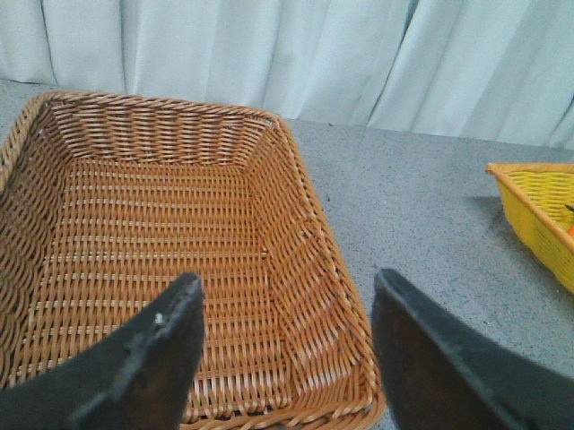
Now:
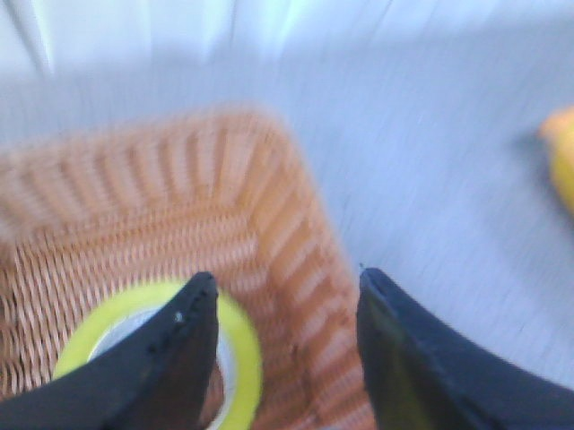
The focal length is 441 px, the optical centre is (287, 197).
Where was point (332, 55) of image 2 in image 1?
[335, 122]
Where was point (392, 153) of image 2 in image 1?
[372, 186]
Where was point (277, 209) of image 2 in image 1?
[271, 170]
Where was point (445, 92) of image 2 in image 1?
[423, 163]
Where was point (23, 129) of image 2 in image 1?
hidden
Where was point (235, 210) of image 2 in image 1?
[240, 181]
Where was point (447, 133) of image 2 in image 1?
[420, 185]
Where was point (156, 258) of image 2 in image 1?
[173, 193]
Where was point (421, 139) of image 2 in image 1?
[398, 184]
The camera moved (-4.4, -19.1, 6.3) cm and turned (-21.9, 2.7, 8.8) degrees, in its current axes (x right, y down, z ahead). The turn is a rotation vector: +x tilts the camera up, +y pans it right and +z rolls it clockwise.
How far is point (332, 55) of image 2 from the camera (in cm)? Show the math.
Match in image 1: (335, 122)
Lens distortion: small
Corrected for the turn = (335, 122) rotated by (21.9, -2.7, -8.8) degrees = (292, -79)
Disparity in y = -79 - 55 = -134 px
Pixels from centre = -79 - 197 = -276 px
Depth = (focal length * move down - pixels from centre * move ahead) / disparity = (441 * (-19.1) - (-276) * 6.3) / (-134) = (-8423.1 - (-1738.8)) / (-134) = -6684.3 / (-134) = 49.9 cm
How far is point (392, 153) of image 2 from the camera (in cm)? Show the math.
Match in image 1: (372, 186)
Lens distortion: small
Corrected for the turn = (372, 186) rotated by (21.9, -2.7, -8.8) degrees = (341, -5)
Disparity in y = -5 - 153 = -158 px
Pixels from centre = -5 - 197 = -202 px
Depth = (focal length * move down - pixels from centre * move ahead) / disparity = (441 * (-19.1) - (-202) * 6.3) / (-158) = (-8423.1 - (-1272.6)) / (-158) = -7150.5 / (-158) = 45.3 cm
